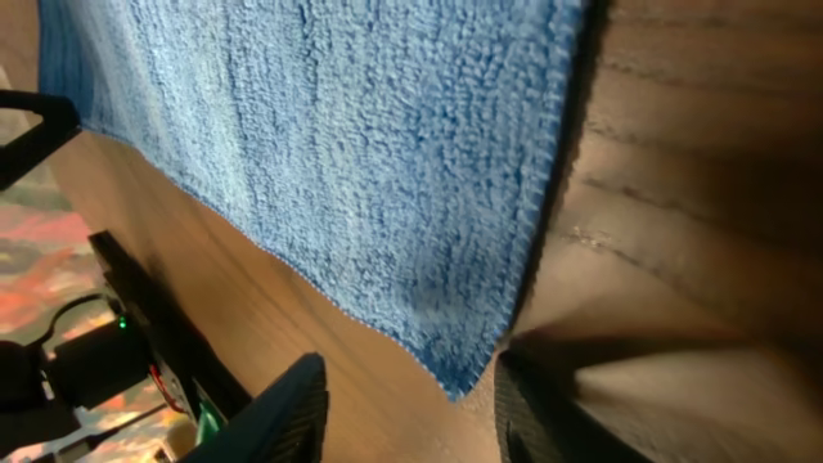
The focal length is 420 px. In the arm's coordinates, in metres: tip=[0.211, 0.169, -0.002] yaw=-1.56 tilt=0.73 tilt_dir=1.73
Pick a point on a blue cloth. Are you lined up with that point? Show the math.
Blue cloth: at (347, 117)
Spot straight below the gripper: (434, 358)
Error right in the picture ≈ -0.029 m
Error up in the picture ≈ 0.052 m
Picture right, in the arm's axes = (cos(yaw), sin(yaw)) = (cos(-1.56), sin(-1.56)) = (0.011, -1.000)
Picture up, in the arm's axes = (-sin(yaw), cos(yaw)) = (1.000, 0.011)
Move = error right · picture right + error up · picture up = -0.029 · (0.011, -1.000) + 0.052 · (1.000, 0.011) = (0.052, 0.030) m
Goal = tip + move = (0.211, 0.169) + (0.052, 0.030) = (0.263, 0.199) m
Length of the move = √(0.052² + 0.030²) = 0.060 m
Lined up (within 0.02 m)? 0.060 ≥ 0.02, so no
